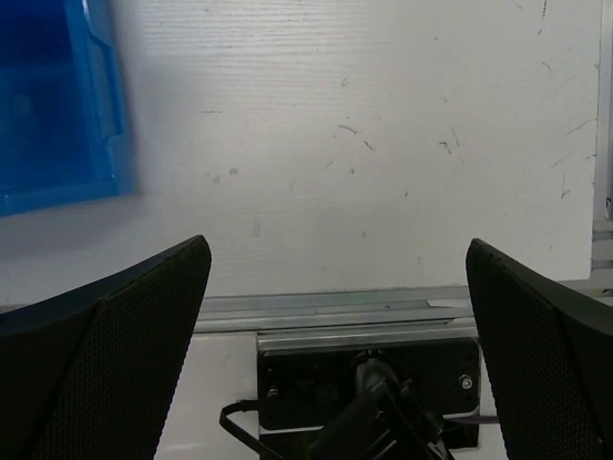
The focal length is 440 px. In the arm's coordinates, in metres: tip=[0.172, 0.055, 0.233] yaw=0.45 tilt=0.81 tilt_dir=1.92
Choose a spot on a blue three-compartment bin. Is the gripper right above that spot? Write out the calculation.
Blue three-compartment bin: at (64, 146)
Going straight down, the gripper lands at: (319, 198)
Offset right in the picture ≈ -0.202 m
Offset up in the picture ≈ 0.042 m
Picture right, in the arm's axes = (cos(yaw), sin(yaw)) = (cos(0.45), sin(0.45)) = (0.900, 0.435)
Picture up, in the arm's axes = (-sin(yaw), cos(yaw)) = (-0.435, 0.900)
Move = offset right * picture right + offset up * picture up = -0.202 * (0.900, 0.435) + 0.042 * (-0.435, 0.900) = (-0.200, -0.050) m
New position = tip + move = (0.172, 0.055) + (-0.200, -0.050) = (-0.028, 0.005) m
Distance to move = sqrt((-0.200)^2 + (-0.050)^2) = 0.206 m
Lined up (within 0.02 m)? 0.206 >= 0.02, so no
